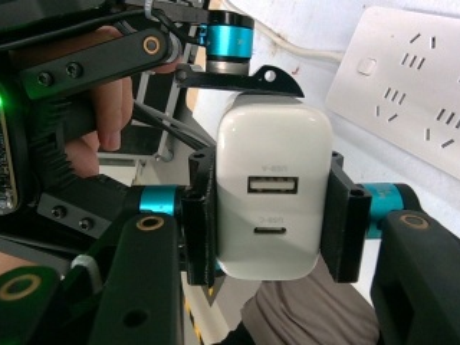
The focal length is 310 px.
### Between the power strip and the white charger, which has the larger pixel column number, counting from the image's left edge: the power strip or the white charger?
The power strip.

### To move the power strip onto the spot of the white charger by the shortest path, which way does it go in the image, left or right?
Left.

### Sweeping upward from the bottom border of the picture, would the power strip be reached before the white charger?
No.

